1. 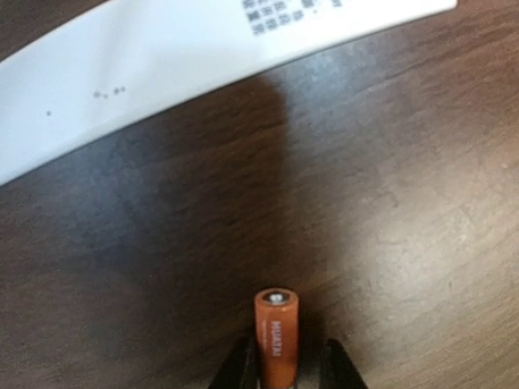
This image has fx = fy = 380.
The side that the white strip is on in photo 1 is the left.
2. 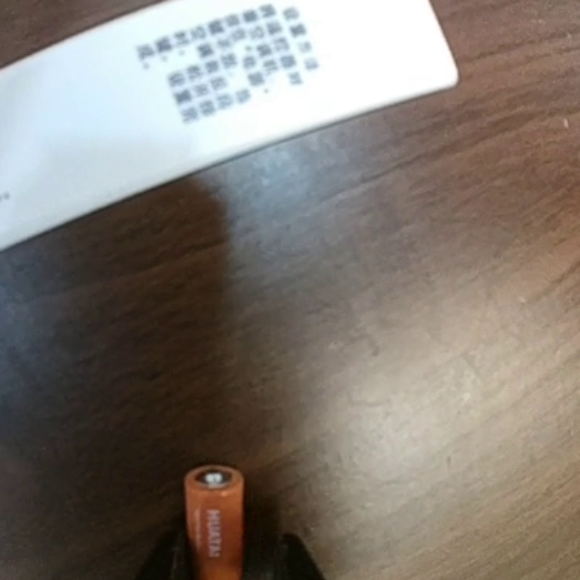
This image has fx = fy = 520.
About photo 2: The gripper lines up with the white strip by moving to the left.
